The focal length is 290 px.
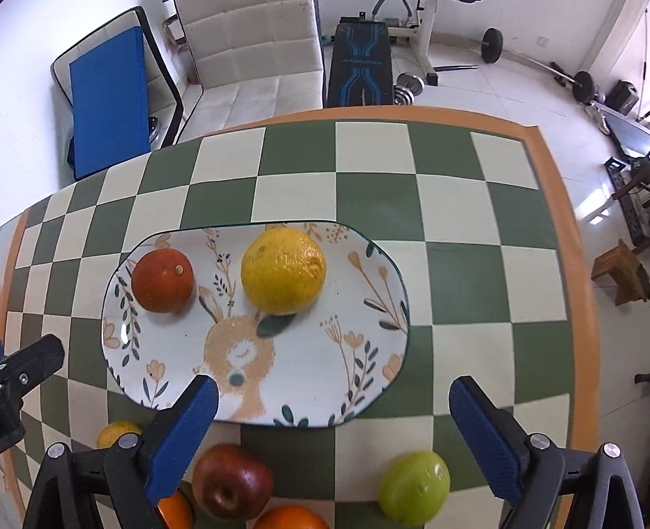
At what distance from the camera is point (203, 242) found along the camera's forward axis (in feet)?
0.813

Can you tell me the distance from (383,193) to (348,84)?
116.1 centimetres

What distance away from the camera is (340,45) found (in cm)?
122.6

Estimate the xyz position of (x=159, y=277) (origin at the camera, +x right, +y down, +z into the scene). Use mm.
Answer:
(-127, 7, 200)

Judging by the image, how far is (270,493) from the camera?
0.168 meters

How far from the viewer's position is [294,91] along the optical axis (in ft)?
2.506

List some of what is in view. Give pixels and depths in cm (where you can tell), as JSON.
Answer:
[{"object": "green apple", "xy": [414, 488], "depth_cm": 15.1}, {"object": "red apple", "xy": [232, 481], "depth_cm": 15.2}, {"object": "wooden stool", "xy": [621, 271]}, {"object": "yellow citrus", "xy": [282, 271], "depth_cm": 18.9}, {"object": "floral oval plate", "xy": [316, 362], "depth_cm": 22.0}, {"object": "dark red-orange fruit", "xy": [163, 282], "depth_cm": 20.1}]

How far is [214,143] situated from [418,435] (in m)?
0.370

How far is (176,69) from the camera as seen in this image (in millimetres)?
1392

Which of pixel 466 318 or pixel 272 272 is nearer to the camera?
pixel 272 272

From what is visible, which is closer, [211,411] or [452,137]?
[211,411]

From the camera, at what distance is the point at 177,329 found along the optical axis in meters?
0.236

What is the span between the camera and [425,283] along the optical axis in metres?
0.244

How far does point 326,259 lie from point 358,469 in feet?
0.582

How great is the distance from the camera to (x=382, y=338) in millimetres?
214

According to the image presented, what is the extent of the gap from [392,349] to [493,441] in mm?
140

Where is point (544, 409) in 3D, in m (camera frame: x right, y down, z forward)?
(0.209, 0.130, 0.195)

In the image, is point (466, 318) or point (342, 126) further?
point (342, 126)
